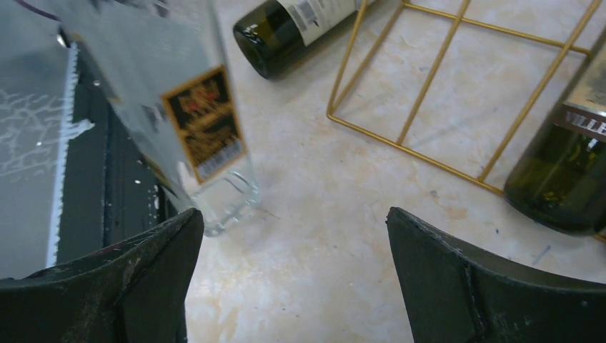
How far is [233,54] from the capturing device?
1.358 ft

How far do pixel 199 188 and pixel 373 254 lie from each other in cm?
17.1

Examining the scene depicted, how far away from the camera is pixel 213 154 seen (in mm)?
214

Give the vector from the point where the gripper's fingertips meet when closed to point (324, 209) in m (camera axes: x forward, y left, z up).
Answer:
(0.166, -0.025, -0.016)

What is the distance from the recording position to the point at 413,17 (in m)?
0.393

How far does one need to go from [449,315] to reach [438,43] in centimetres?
36.7

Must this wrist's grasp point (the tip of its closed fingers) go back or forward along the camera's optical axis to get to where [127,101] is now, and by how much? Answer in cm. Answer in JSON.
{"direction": "forward", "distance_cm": 2.0}

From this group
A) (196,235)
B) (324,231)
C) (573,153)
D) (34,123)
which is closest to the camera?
(196,235)

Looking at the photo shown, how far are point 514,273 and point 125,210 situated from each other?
36.9cm

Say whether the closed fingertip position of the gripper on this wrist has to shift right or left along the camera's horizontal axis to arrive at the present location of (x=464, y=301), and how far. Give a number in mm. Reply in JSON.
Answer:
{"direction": "right", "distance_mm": 47}

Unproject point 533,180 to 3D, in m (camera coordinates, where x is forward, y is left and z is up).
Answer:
(0.242, -0.182, -0.005)

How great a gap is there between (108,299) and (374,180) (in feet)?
0.898

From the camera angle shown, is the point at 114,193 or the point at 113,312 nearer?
the point at 113,312

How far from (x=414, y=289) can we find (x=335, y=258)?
0.603ft

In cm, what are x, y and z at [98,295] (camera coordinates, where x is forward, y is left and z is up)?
(7.1, 4.8, -2.8)

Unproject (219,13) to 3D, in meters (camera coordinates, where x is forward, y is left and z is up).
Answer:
(0.448, 0.122, 0.233)

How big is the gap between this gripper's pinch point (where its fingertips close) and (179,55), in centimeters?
10.5

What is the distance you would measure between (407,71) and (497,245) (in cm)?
21.1

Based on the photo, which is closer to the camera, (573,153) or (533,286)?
(533,286)

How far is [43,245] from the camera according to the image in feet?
1.108

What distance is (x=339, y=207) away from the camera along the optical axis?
0.314 m

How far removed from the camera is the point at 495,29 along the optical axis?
0.366m

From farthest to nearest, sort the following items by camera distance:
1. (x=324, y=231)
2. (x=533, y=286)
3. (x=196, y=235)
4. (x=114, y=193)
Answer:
(x=114, y=193) → (x=324, y=231) → (x=196, y=235) → (x=533, y=286)

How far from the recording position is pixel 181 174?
208 millimetres

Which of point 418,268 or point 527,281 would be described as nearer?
point 527,281

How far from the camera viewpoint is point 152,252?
0.097 metres

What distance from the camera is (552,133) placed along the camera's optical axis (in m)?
0.231
